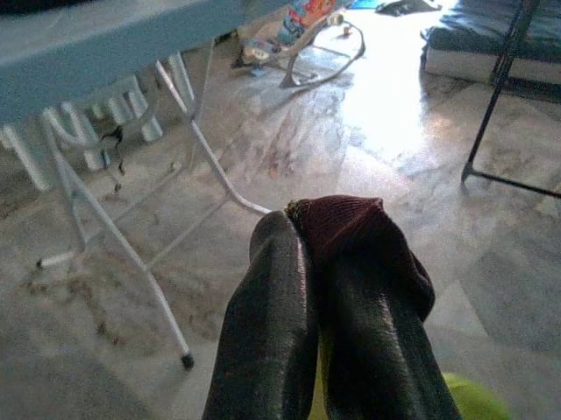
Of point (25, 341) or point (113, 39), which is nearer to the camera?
point (113, 39)

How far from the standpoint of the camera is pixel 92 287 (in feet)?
3.105

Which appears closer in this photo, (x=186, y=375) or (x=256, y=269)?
(x=256, y=269)

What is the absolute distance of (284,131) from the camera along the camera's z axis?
142.4cm

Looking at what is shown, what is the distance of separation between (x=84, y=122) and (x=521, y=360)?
4.717ft

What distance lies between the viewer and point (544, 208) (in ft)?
3.500

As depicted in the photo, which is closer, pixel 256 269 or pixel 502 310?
pixel 256 269

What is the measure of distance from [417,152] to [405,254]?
133.2 centimetres

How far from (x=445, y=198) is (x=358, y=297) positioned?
3.854 feet

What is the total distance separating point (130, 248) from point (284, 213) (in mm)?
785

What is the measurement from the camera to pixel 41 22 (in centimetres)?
31.3

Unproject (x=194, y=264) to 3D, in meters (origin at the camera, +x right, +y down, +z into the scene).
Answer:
(-0.248, 0.150, 0.983)

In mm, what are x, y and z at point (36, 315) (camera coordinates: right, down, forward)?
(-631, 268, 901)

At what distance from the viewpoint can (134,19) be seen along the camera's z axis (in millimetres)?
315

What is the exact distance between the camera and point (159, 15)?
32.9cm

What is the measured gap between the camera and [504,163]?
4.028 ft

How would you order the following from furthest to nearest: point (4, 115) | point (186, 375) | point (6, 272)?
point (6, 272)
point (186, 375)
point (4, 115)

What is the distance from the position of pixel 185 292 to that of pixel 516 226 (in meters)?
0.951

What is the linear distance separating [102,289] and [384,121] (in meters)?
1.176

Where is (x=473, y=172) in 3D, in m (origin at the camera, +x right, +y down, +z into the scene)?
(0.612, -0.122, 1.145)

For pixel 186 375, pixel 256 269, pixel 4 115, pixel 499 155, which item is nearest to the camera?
pixel 256 269

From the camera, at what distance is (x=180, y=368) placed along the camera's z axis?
2.638 feet

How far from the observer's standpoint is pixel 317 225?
73 mm
